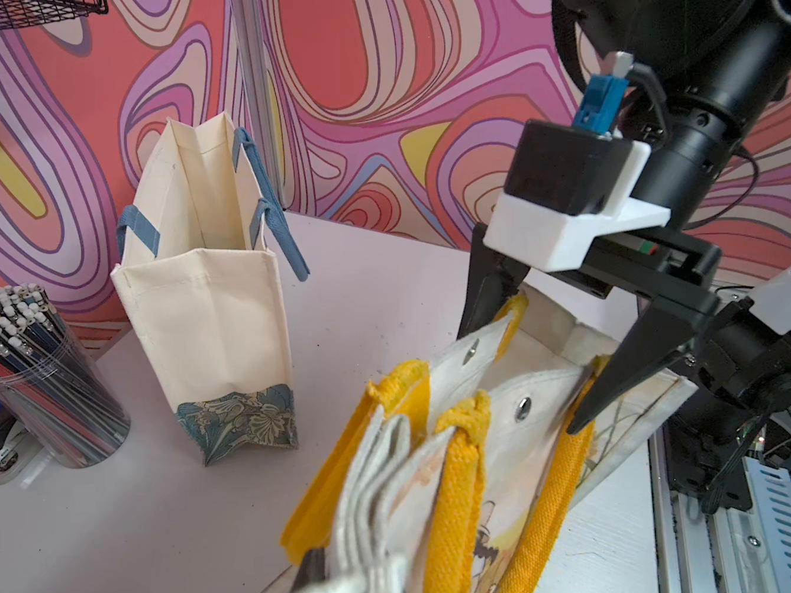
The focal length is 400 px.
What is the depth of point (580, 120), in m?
0.165
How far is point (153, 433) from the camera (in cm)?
48.3
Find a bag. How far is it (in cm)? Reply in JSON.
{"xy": [196, 279], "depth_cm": 31.2}
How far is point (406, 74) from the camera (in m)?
0.649
